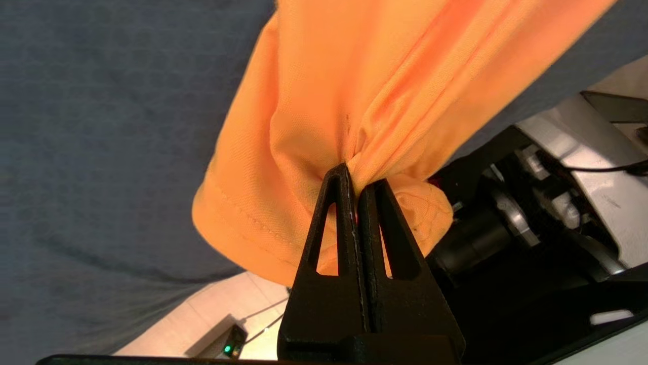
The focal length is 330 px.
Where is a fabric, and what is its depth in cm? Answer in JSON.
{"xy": [378, 79], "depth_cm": 11.6}
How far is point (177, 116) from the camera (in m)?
0.14
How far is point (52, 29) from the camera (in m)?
0.12
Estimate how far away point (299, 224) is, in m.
0.14
